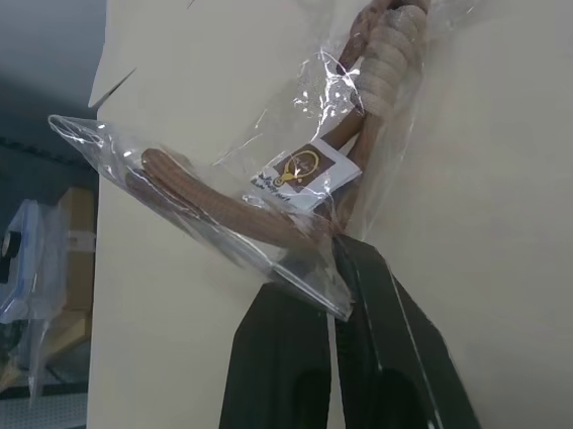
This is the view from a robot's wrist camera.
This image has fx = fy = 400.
1. Figure out the depth difference between point [498, 6] and the closer point [382, 267]
roughly 4.6 centimeters
2. Where along the depth axis is point [475, 28], counting from the camera?
roughly 12.4 centimeters
3. how far away is the small plastic packet at [278, 172] from point [475, 28]
roughly 7.9 centimeters
4. Compared to point [388, 313], how much farther from the lens is point [458, 19]?
roughly 6.4 centimeters
5. Please identify which of point [308, 186] and point [249, 346] is nearest the camera.
point [249, 346]
6. Find the depth of the small plastic packet at [278, 172].
roughly 11.1 centimeters
